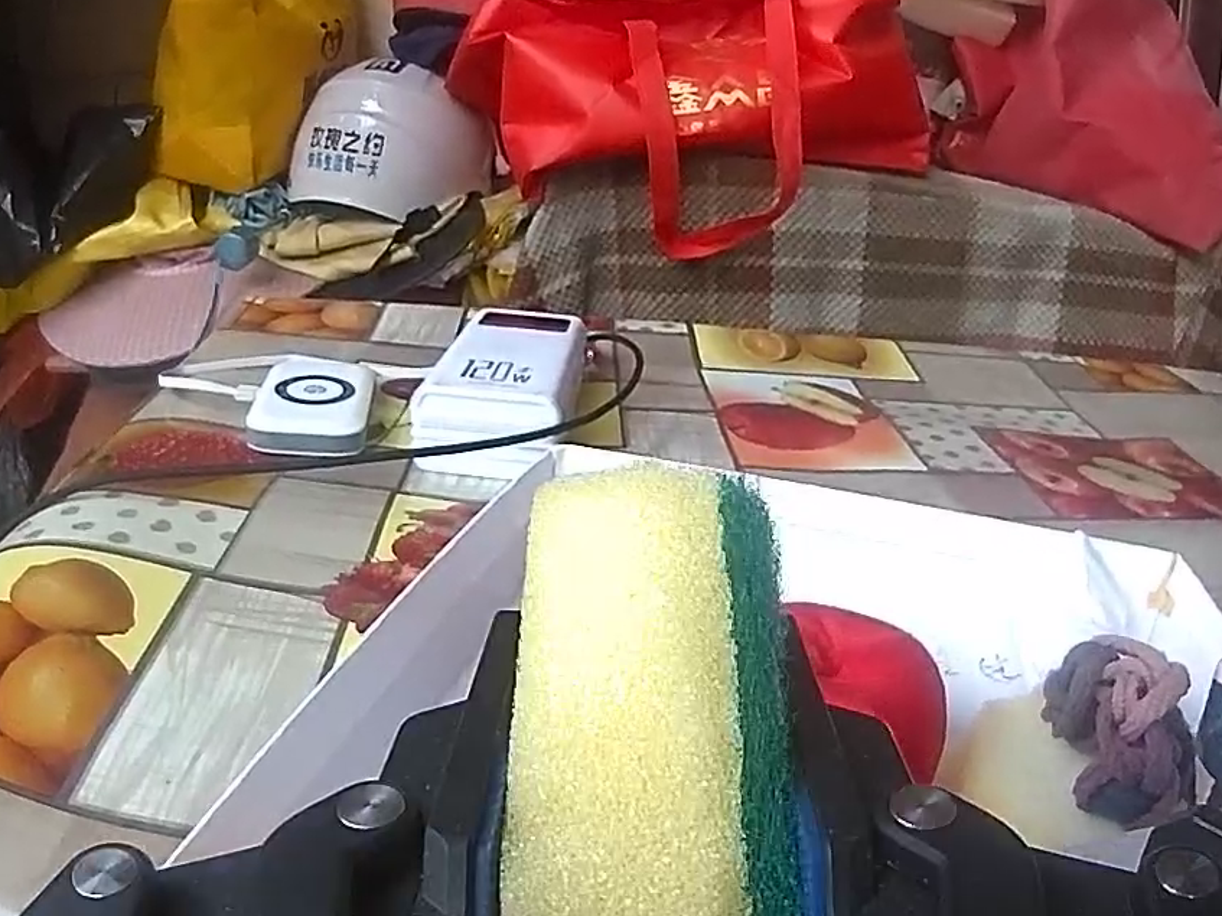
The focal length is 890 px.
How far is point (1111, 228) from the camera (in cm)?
73.1
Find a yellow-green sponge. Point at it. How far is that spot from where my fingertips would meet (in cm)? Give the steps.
Where the fingertips would meet: at (637, 664), depth ~ 13.1 cm
Yellow-green sponge: at (647, 851), depth ~ 7.8 cm
Forward = object depth - fingertip depth = 7.8 - 13.1 = -5.3 cm
Right of the fingertips ~ 0.1 cm
Down from the fingertips ~ 0.5 cm
Straight-line distance = sqrt(forward**2 + right**2 + down**2) = sqrt((-5.3)**2 + 0.1**2 + 0.5**2) = 5.3 cm
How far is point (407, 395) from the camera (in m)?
0.457
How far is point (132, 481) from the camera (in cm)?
34.1
